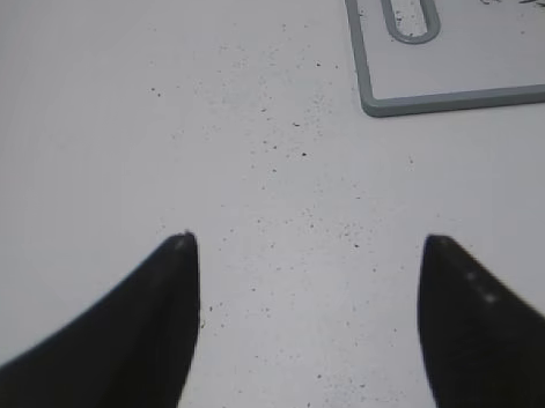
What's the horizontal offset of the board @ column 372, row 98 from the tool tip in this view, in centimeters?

Roughly 4.8cm right for the board @ column 372, row 98.

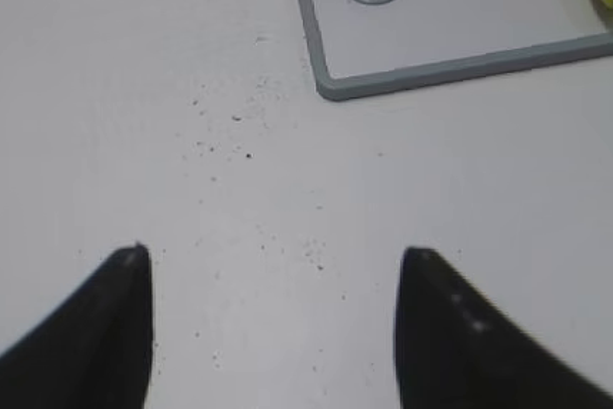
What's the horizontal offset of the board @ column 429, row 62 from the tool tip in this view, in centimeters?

Roughly 9.1cm right for the board @ column 429, row 62.

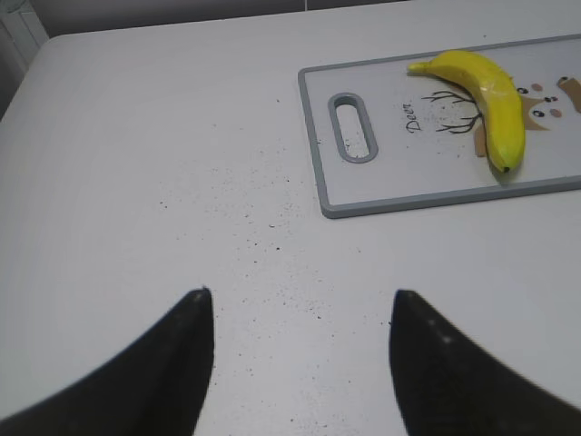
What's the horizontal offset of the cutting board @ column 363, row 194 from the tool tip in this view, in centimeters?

Roughly 6.2cm right for the cutting board @ column 363, row 194.

